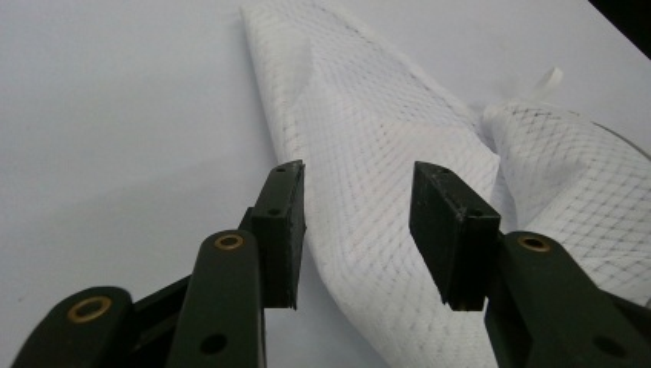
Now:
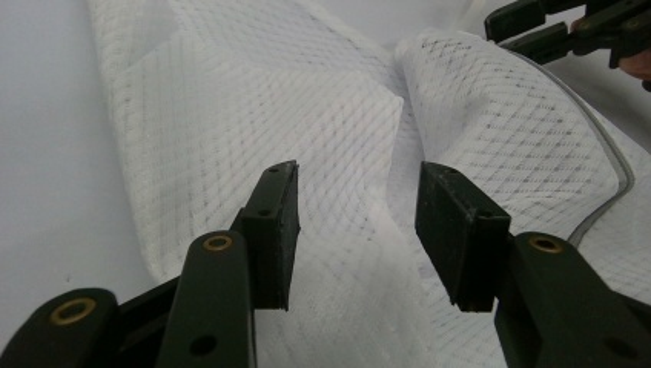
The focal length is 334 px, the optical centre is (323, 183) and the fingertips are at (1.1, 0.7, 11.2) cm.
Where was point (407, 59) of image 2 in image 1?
[498, 121]
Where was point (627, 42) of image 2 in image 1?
out of view
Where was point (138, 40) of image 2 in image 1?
[297, 83]
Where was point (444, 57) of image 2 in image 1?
[536, 124]
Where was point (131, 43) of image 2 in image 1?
[293, 85]
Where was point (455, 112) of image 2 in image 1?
[550, 173]
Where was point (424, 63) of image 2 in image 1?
[516, 127]
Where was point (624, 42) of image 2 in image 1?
out of view
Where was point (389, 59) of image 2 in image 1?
[476, 119]
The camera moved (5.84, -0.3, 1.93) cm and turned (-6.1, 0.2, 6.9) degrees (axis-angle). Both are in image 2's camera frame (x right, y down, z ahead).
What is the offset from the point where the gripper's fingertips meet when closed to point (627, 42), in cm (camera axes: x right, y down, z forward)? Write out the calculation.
Same point in image 1: out of view, so can't triangulate
Depth ≈ 21.1 cm
Right of the camera ≈ 19.4 cm
Down from the camera ≈ -9.0 cm
Offset = (right, down, depth) - fingertips = (19.4, -9.0, 21.1) - (1.1, 0.7, 11.2) = (18.3, -9.7, 9.9) cm
Between the fingers? no
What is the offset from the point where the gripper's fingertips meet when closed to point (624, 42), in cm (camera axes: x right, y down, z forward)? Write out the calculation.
Same point in image 1: out of view, so can't triangulate
Depth ≈ 21.3 cm
Right of the camera ≈ 19.3 cm
Down from the camera ≈ -9.1 cm
Offset = (right, down, depth) - fingertips = (19.3, -9.1, 21.3) - (1.1, 0.7, 11.2) = (18.2, -9.8, 10.1) cm
Between the fingers? no
